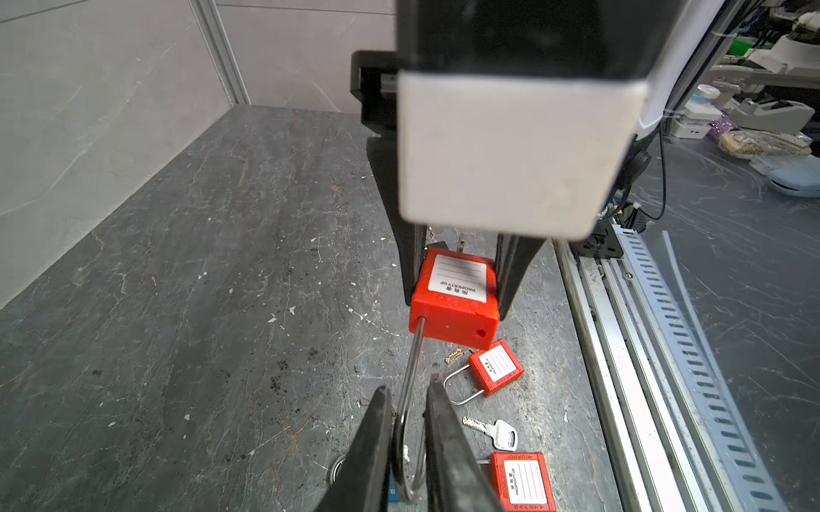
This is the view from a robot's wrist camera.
Is the gripper's aim off from the red padlock at (453, 305) by more than 10 millimetres? True or false?
Answer: True.
To reach the red padlock at (453, 305), which is stationary, would the loose silver key at (499, 434) move closer to the camera or farther from the camera?
Answer: Closer.
On screen, must the loose silver key at (499, 434) move down or up to reach the red padlock at (453, 305)?
Answer: Up.
Does the loose silver key at (499, 434) have to be shifted right or left in the frame to come in line with the gripper?
Answer: Left.
